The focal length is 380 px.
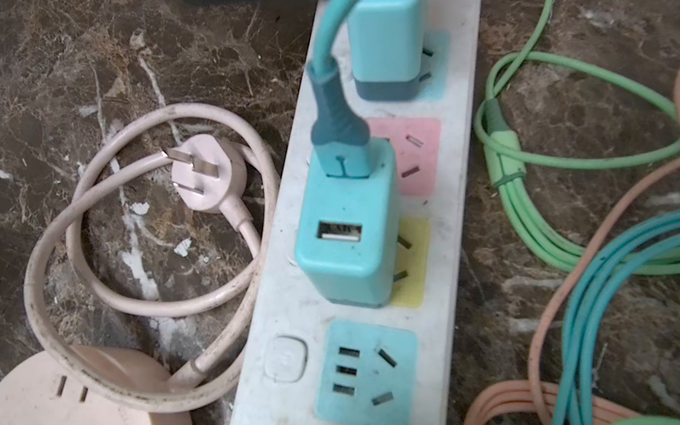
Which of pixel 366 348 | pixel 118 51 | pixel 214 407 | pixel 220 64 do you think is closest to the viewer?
pixel 366 348

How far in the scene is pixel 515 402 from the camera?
0.144 meters

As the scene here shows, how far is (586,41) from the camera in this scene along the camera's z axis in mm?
200

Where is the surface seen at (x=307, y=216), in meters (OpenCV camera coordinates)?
(-0.009, 0.002, 0.109)

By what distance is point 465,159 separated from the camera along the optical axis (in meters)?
0.157

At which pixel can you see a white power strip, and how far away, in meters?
(287,293), 0.149 meters

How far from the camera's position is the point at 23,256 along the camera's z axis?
0.218 meters

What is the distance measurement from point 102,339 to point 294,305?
0.119 metres

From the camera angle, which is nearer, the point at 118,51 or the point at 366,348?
the point at 366,348

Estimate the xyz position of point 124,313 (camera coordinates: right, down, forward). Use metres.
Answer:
(-0.115, 0.050, 0.193)

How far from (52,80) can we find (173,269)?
0.175 meters

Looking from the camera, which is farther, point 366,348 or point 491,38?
point 491,38

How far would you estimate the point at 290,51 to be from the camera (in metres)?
0.235

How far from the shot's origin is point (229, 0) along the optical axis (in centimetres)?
16.7

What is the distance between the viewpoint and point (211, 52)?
0.246 m

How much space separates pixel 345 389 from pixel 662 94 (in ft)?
0.615

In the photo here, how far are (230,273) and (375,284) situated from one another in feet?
0.343

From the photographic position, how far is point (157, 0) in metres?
0.273
